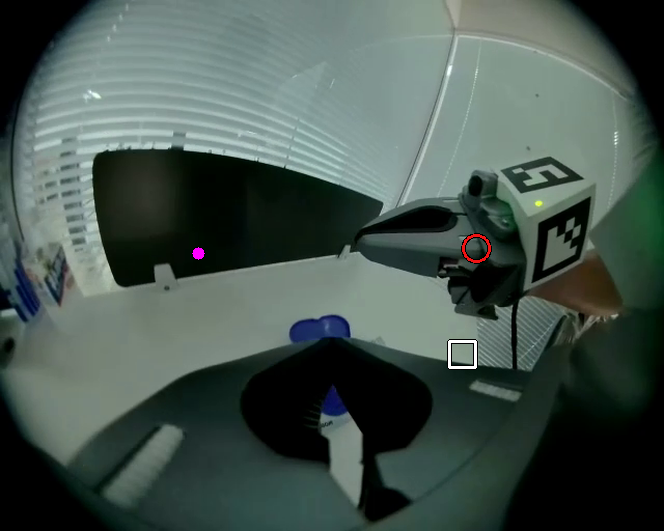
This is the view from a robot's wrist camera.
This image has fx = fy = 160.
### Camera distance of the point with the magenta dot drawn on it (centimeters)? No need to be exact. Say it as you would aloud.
Twenty-five centimetres

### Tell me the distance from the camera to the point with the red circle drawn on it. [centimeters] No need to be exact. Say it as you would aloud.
Eight centimetres

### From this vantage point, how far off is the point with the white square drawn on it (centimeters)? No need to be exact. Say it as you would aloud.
Thirty-four centimetres

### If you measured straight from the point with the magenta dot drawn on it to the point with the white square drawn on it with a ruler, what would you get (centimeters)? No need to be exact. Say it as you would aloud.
Seventy centimetres

